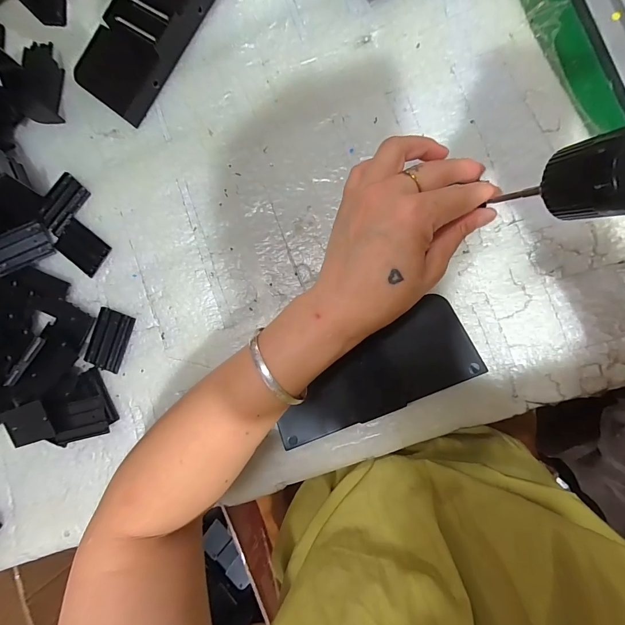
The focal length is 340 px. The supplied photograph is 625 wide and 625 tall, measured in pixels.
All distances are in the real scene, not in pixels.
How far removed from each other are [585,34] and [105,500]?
19.88 inches

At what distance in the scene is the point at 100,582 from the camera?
184 mm

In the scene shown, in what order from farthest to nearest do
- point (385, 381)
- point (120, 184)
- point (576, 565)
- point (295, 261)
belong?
point (120, 184) → point (295, 261) → point (385, 381) → point (576, 565)

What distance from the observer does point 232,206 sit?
1.015 ft

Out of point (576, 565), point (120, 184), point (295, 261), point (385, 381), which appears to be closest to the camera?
point (576, 565)

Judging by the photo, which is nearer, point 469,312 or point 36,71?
point 469,312

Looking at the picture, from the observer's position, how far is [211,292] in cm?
30.8

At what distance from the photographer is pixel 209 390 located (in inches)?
8.40

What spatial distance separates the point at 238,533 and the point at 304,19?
0.770 meters

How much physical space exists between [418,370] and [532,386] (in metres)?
0.094

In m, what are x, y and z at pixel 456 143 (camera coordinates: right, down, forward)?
(0.121, -0.141, 0.283)

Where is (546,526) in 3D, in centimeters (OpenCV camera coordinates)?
(12.7, 11.6, 18.3)

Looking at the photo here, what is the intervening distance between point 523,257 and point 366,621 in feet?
0.869

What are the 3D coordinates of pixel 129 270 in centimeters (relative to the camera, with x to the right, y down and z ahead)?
(-17.4, -3.9, 32.0)

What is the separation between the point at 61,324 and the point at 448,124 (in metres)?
0.392

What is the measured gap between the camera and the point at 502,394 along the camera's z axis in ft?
0.884

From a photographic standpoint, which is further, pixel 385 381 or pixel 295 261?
pixel 295 261

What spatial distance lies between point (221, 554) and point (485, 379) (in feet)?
2.981

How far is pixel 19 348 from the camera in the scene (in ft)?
1.034

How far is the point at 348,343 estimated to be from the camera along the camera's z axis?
20.1 cm

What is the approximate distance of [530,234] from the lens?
0.889ft

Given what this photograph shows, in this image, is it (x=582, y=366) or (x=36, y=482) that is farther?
(x=36, y=482)

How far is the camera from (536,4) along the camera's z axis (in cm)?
28.4
